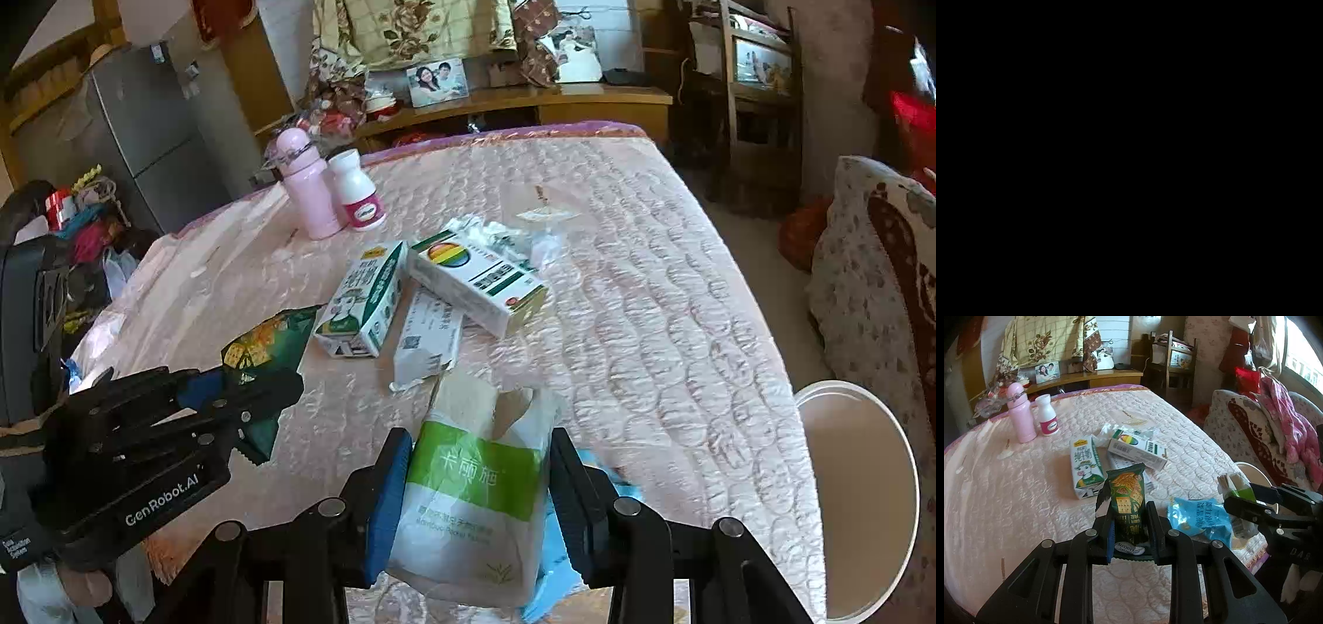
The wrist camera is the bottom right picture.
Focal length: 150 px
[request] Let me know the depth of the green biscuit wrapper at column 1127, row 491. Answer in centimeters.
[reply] The depth is 10.4 centimeters.
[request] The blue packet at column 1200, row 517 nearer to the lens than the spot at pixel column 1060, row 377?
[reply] yes
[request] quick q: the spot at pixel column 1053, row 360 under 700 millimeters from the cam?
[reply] no
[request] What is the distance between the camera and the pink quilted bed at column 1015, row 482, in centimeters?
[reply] Looks like 23.0 centimeters.
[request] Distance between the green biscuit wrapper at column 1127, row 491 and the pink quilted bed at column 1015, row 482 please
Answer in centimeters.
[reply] It comes to 26.8 centimeters.
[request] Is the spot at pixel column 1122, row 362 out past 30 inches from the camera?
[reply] yes
